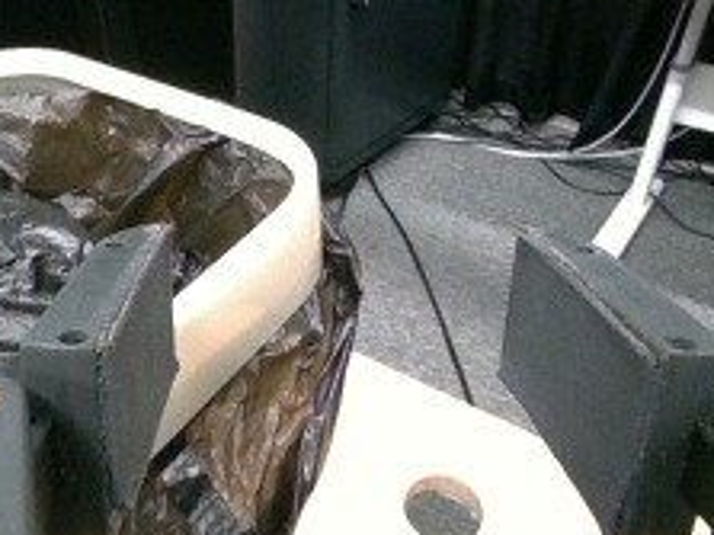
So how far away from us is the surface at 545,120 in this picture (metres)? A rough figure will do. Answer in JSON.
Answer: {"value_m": 2.2}
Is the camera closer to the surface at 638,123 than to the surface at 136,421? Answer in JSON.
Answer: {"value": false}
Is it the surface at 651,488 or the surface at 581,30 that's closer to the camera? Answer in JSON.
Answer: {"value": "surface at 651,488"}
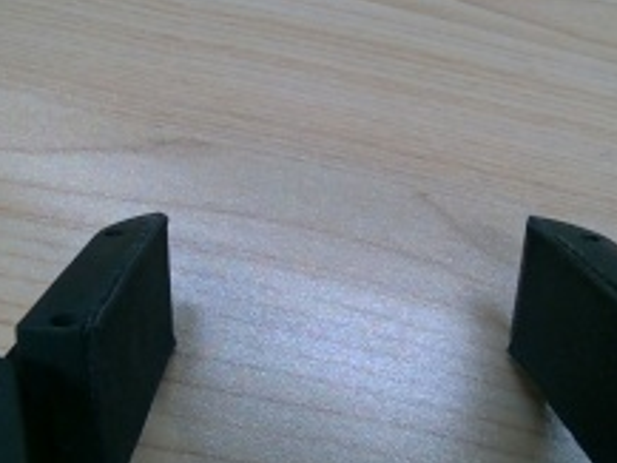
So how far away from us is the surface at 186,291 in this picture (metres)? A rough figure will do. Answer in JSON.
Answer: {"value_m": 0.1}
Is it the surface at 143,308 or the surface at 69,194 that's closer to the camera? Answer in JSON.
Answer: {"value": "surface at 143,308"}
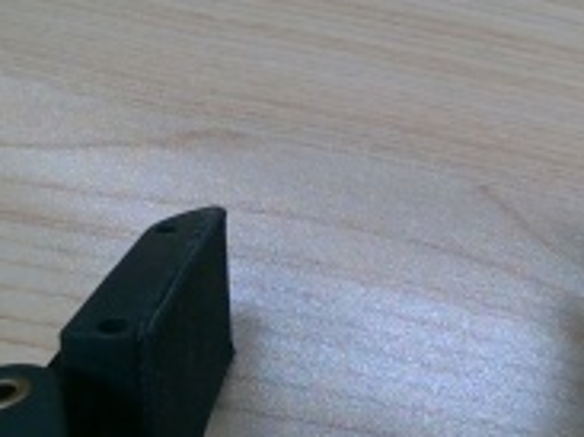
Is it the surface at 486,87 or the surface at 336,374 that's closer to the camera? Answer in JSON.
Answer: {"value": "surface at 336,374"}
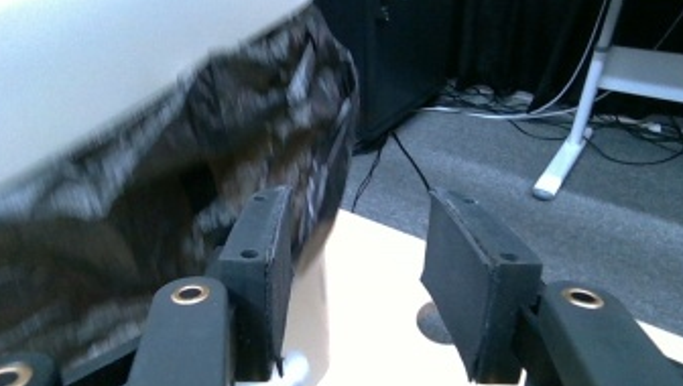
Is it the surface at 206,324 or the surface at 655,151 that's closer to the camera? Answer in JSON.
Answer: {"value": "surface at 206,324"}
